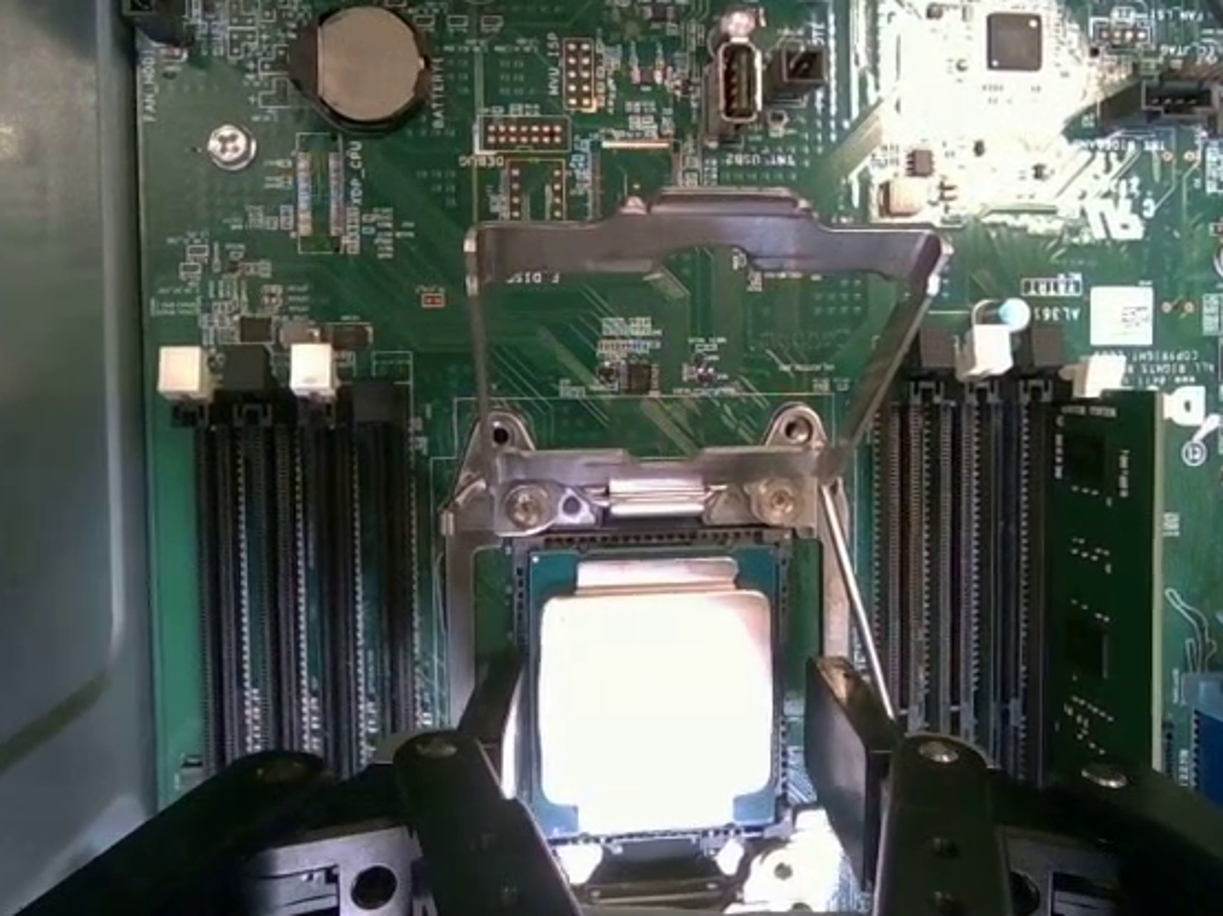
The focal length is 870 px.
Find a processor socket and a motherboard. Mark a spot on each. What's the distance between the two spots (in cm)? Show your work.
Processor socket: pixel (656, 696), depth ≈ 15.7 cm
Motherboard: pixel (1078, 513), depth ≈ 15.6 cm
Difference in the image plane ≈ 8.3 cm
Depth difference = 15.7 - 15.6 = 0.1 cm
Straight-line distance = √(difference in the image plane² + depth difference²) = √(8.3² + 0.1²) = 8.3 cm
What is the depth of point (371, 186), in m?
0.16
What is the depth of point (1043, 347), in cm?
15.0
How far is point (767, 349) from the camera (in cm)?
16.4
